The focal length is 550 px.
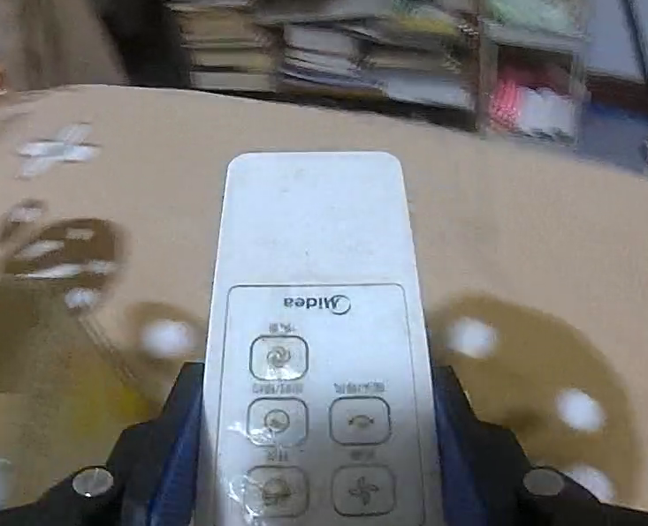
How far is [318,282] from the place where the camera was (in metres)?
0.126

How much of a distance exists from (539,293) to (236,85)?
104.1cm

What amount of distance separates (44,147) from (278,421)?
1.608 ft

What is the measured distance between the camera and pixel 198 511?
0.102 metres

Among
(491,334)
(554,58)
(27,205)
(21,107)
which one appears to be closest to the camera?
(491,334)

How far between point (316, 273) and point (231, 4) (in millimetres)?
1086

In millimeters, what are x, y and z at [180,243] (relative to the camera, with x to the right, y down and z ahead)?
(-99, -13, 370)

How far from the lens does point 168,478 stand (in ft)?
0.274

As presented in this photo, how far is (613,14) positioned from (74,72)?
4.162 ft

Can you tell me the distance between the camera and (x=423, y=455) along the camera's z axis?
106 mm

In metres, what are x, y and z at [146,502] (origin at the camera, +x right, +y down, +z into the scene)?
(-0.027, 0.037, 0.075)

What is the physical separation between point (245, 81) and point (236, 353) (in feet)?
3.814

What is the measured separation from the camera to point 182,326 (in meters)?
0.319

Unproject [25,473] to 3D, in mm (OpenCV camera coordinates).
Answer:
(-102, 74, 158)

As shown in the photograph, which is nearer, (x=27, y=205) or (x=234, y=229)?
(x=234, y=229)

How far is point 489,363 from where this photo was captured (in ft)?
0.911

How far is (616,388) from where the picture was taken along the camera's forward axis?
254 millimetres

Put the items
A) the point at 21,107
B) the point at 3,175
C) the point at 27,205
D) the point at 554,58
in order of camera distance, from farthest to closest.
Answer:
the point at 554,58 > the point at 21,107 > the point at 3,175 > the point at 27,205

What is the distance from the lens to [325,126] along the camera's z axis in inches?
18.01

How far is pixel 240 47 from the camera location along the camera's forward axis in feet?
3.678

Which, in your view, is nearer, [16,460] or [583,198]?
[16,460]

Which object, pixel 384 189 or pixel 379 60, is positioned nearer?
pixel 384 189

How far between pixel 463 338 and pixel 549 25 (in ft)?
2.537
